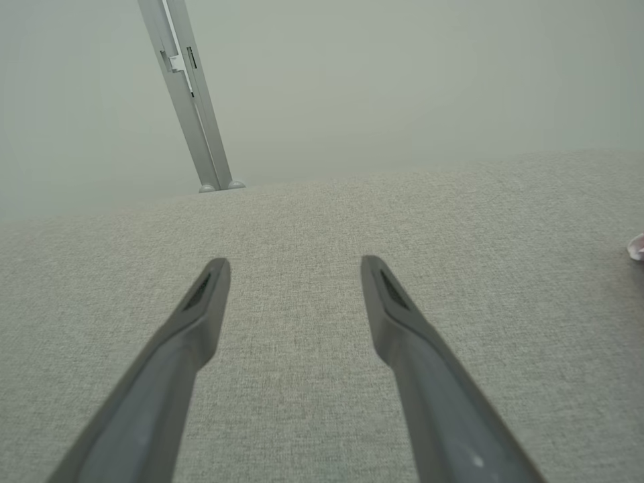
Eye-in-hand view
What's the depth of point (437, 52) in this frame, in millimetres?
I'd say 577 millimetres.

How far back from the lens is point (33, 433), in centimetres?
16.3 centimetres.

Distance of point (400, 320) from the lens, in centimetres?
8.3 centimetres from the camera.

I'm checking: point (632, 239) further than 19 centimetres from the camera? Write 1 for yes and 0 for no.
1

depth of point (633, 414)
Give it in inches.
Approximately 6.4 inches.

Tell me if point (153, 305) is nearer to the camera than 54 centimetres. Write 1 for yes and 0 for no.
1

